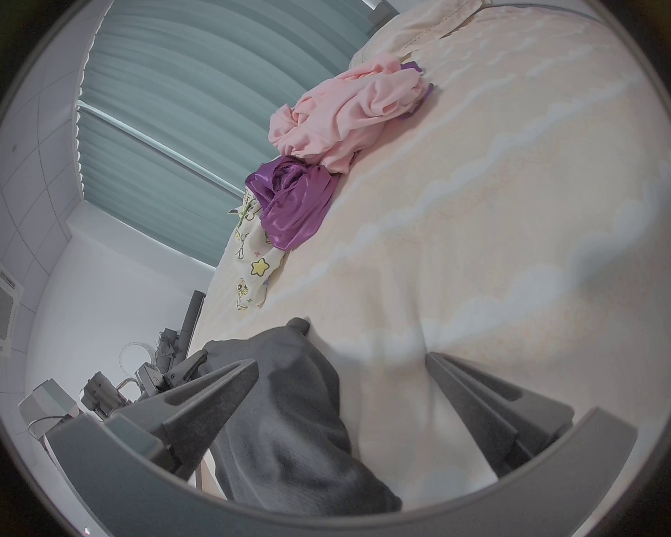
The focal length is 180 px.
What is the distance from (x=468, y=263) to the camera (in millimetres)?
74

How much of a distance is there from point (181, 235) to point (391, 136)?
108.67 inches

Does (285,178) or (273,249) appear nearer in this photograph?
(285,178)

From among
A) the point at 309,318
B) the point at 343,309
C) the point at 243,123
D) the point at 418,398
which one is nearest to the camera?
the point at 418,398

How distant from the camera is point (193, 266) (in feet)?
7.55

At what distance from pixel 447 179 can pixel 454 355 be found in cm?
10.1

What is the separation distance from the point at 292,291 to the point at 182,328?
107.51 inches

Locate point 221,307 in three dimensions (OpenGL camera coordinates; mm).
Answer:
(-361, -123, -518)

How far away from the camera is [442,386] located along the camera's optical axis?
59 millimetres

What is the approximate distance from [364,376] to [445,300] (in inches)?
2.28

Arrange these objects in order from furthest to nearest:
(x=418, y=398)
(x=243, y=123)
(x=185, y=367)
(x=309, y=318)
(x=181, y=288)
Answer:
(x=181, y=288)
(x=243, y=123)
(x=185, y=367)
(x=309, y=318)
(x=418, y=398)

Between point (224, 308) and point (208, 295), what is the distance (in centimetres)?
78.9

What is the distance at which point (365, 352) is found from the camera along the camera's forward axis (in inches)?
3.83

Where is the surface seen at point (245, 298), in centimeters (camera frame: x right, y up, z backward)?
(-12.0, -4.0, -23.1)

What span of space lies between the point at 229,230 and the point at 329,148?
2.18 m

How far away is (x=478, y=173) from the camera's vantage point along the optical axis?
8.3 cm

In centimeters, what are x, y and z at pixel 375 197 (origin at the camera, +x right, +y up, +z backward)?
(3.4, 6.1, -14.9)

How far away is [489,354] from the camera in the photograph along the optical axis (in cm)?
5.3

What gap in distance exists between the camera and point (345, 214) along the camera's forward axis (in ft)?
0.57

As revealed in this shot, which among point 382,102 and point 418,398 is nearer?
point 418,398

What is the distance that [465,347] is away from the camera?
2.41 inches

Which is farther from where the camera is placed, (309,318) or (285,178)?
(285,178)

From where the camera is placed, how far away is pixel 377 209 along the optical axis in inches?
5.54
